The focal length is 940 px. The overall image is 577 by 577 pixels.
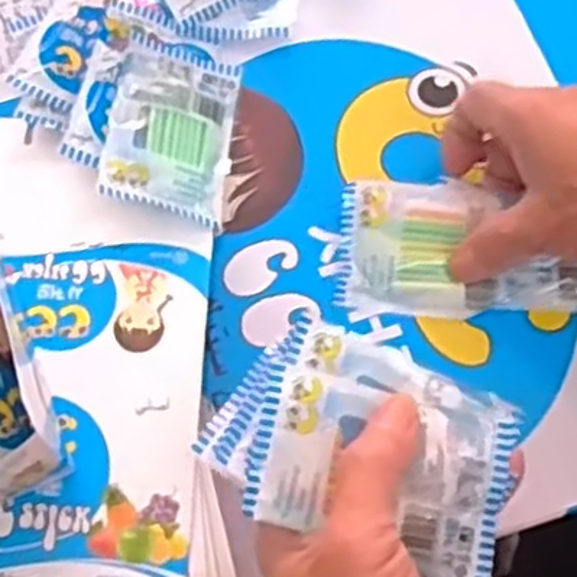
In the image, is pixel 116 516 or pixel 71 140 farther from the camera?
pixel 71 140

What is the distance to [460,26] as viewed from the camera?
0.53 meters

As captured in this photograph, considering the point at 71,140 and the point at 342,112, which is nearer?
the point at 71,140

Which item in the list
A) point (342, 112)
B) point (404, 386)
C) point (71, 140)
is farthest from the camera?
point (342, 112)

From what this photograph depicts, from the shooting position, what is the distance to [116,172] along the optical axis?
44.8cm

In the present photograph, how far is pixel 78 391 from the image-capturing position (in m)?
0.43

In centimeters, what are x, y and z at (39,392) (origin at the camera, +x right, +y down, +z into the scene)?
(-11.3, 4.7, 42.5)

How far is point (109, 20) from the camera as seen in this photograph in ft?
1.60

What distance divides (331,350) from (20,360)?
0.14 meters

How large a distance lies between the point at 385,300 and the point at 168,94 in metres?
0.15

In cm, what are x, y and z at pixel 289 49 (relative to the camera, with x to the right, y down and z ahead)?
(0.1, -13.3, 51.4)

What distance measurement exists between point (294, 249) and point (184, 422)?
0.11 meters

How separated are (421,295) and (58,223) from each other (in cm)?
18.4

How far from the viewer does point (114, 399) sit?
0.43m

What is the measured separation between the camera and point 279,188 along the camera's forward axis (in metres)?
0.49

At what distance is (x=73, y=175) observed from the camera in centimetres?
47.4

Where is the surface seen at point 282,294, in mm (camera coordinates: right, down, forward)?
(-3, 2, 476)

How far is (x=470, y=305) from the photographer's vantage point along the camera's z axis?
472mm

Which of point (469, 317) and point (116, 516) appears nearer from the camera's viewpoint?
point (116, 516)

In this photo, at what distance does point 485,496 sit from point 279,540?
8.3 centimetres

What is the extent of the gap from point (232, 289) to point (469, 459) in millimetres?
146

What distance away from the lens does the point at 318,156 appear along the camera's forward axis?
0.50 m

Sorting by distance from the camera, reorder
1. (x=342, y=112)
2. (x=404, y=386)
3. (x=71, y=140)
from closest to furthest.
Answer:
1. (x=404, y=386)
2. (x=71, y=140)
3. (x=342, y=112)
